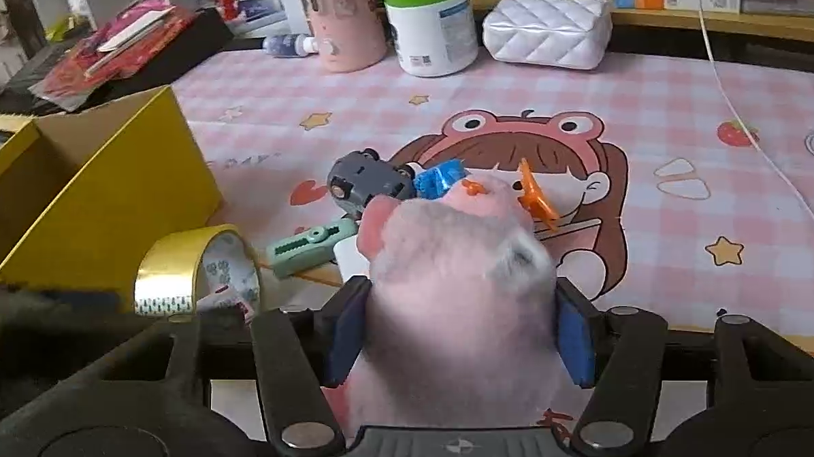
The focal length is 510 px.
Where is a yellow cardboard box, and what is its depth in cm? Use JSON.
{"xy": [79, 195], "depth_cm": 26.5}
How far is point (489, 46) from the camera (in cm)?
52.8
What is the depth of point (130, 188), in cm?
31.7
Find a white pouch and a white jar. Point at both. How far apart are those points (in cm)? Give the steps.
White pouch: at (563, 32), depth ≈ 47.6 cm
White jar: at (431, 14), depth ≈ 50.6 cm
Gap across the image ≈ 13.2 cm
Depth gap = 50.6 - 47.6 = 3.0 cm
Total distance = √(gap across the image² + depth gap²) = √(13.2² + 3.0²) = 13.5 cm
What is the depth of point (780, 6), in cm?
46.6
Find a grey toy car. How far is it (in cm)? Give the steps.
Pixel: (359, 177)
Edges: (331, 194), (407, 165)
Size in pixels = √((407 - 331)² + (194 - 165)²) = 81 px
True size ≈ 5.7 cm
Distance from the camera = focal length · true size / size in pixels = 510 · 5.7 / 81 = 35.9 cm
